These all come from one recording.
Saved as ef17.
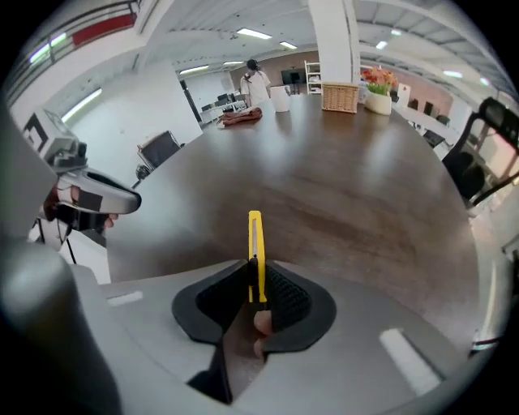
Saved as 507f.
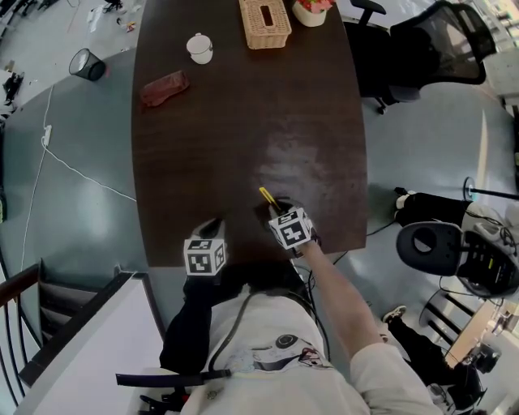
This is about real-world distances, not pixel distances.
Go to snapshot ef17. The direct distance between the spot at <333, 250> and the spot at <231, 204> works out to 0.124 m.
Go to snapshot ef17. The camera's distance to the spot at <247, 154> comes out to 0.228 m.
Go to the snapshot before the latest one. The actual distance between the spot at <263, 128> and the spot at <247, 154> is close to 0.139 m.
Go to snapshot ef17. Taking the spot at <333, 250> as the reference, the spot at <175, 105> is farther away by 2.247 m.
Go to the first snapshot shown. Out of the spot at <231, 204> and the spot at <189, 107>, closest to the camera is the spot at <231, 204>.
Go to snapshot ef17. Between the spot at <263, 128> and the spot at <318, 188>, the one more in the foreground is the spot at <318, 188>.
